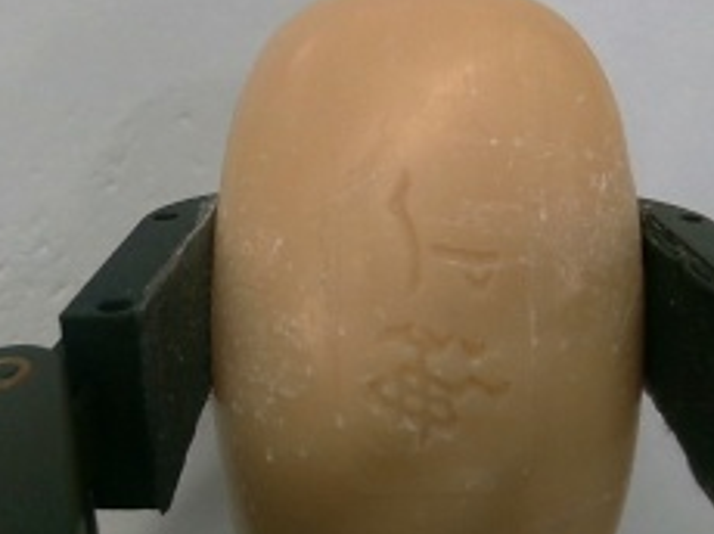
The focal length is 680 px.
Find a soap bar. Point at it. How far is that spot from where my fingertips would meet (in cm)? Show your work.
Where the fingertips would meet: at (408, 231), depth ≈ 10.8 cm
Soap bar: at (429, 290), depth ≈ 7.5 cm
Forward = object depth − fingertip depth = 7.5 − 10.8 = -3.3 cm
Right of the fingertips ≈ 0.1 cm
Down from the fingertips ≈ 0.8 cm
Total distance = √(forward² + right² + down²) = √((-3.3)² + 0.1² + 0.8²) = 3.4 cm
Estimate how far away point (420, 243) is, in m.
0.075
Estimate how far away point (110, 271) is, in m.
0.079
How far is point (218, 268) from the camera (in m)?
0.087
